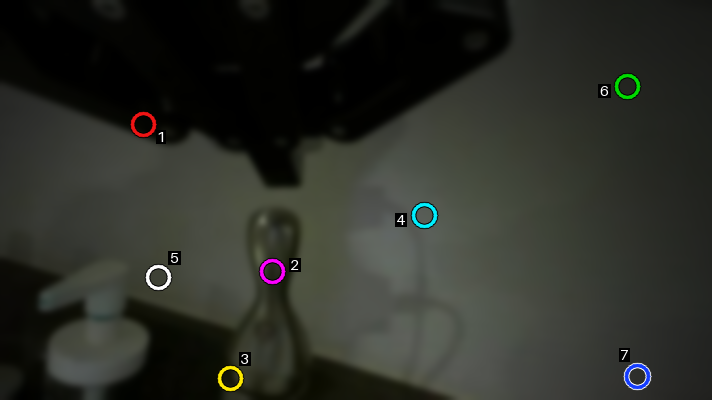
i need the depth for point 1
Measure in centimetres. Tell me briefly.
Point 1 has a depth from the camera of 11.6 centimetres.
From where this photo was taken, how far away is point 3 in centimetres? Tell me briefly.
Seen from the camera, point 3 lies at a depth of 23.2 centimetres.
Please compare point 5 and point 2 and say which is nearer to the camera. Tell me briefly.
Checking point 5 against point 2, the one with less depth is point 2.
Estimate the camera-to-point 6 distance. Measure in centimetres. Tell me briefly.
From where the picture was taken, point 6 is about 34.9 centimetres away.
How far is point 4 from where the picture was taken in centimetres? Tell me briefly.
The camera sees point 4 at a depth of 35.6 centimetres.
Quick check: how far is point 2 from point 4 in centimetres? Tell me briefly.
The real-world distance between point 2 and point 4 is approximately 17.4 centimetres.
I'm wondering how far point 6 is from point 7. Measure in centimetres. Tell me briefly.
The Euclidean distance from point 7 to point 6 measures 24.2 centimetres.
